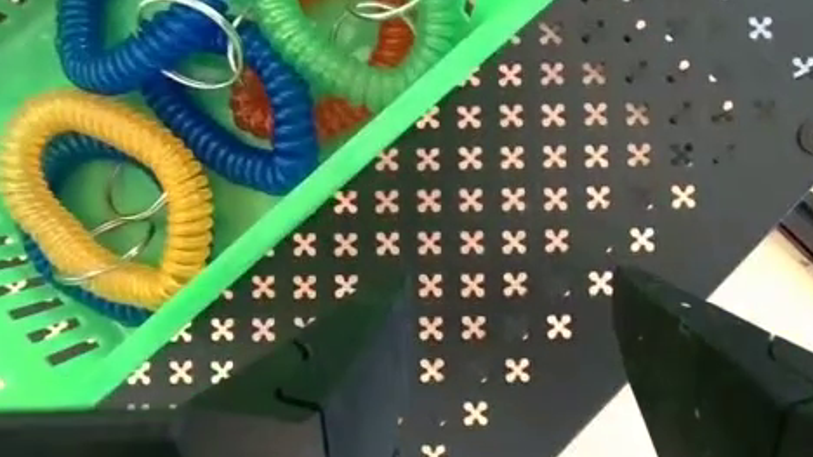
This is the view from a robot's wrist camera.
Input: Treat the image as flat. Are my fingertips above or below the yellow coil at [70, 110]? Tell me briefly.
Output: The fingertips appear below the yellow coil at [70, 110] in the image.
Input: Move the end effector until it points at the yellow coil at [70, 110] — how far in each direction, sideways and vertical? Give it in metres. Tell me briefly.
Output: About 0.111 meters left and 0.026 meters up.
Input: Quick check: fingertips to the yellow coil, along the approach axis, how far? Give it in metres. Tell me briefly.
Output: Still 0.044 meters.
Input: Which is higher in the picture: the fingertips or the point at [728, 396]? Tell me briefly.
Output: The fingertips are higher in the picture.
